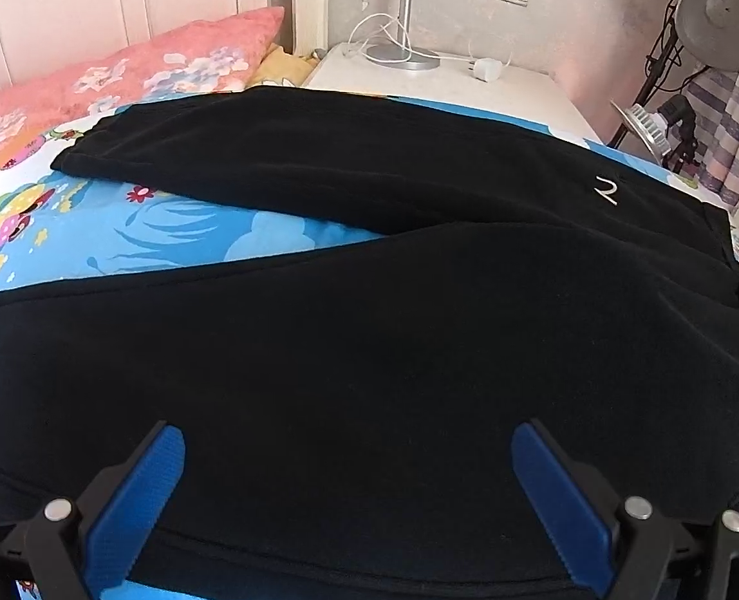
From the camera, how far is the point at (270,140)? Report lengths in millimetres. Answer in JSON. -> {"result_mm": 367}
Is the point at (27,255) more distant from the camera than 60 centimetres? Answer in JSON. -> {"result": false}
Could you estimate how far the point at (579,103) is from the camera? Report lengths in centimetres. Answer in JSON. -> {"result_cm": 81.8}
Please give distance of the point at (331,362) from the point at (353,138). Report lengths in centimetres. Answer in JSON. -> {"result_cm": 25.5}
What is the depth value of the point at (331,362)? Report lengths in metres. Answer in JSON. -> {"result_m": 0.208}
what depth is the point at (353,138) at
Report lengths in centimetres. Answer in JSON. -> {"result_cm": 37.3}
